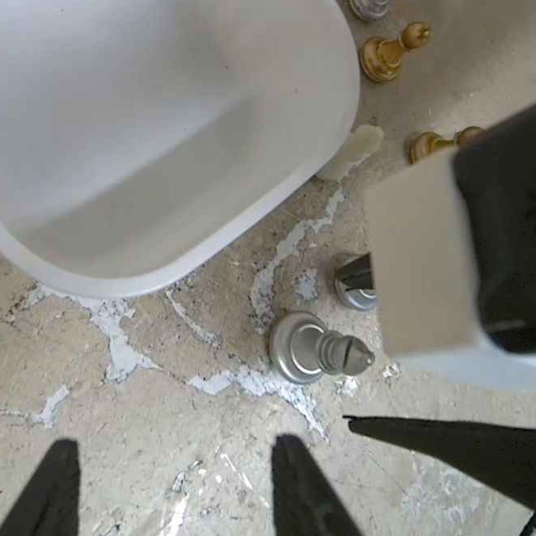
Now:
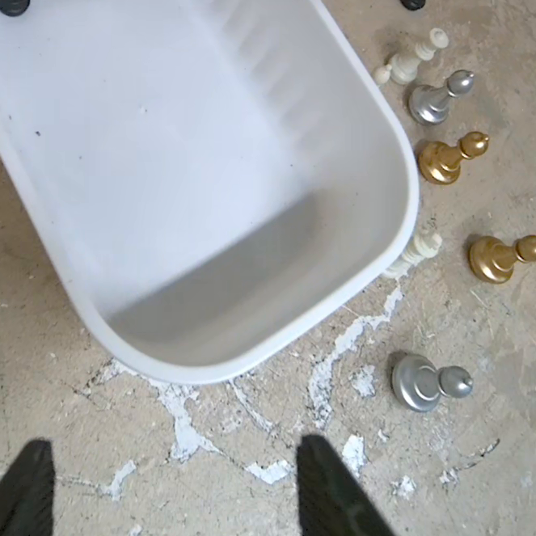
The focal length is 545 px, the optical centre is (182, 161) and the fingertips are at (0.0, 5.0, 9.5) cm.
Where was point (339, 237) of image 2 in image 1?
[277, 134]
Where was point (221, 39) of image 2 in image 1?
out of view
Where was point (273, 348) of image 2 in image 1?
[211, 250]
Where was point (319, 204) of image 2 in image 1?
[257, 105]
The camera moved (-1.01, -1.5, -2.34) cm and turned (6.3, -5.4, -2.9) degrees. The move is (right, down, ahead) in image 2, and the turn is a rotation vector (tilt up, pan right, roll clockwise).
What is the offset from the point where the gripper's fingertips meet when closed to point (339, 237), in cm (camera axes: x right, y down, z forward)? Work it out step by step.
In image 1: (277, 134)
Lens distortion: small, but non-square pixels can throw off triangulation
Depth by eye ≈ 27.0 cm
Right of the camera ≈ 7.8 cm
Down from the camera ≈ 3.5 cm
Offset = (right, down, depth) - fingertips = (7.8, 3.5, 27.0) - (0.0, 5.0, 9.5) = (7.8, -1.5, 17.5) cm
Between the fingers? no
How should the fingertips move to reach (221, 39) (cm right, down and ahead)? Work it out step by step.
In image 1: out of view, so can't triangulate
Depth by eye ≈ 31.3 cm
Right of the camera ≈ 2.3 cm
Down from the camera ≈ -6.6 cm
Offset = (right, down, depth) - fingertips = (2.3, -6.6, 31.3) - (0.0, 5.0, 9.5) = (2.3, -11.6, 21.8) cm
Between the fingers? no
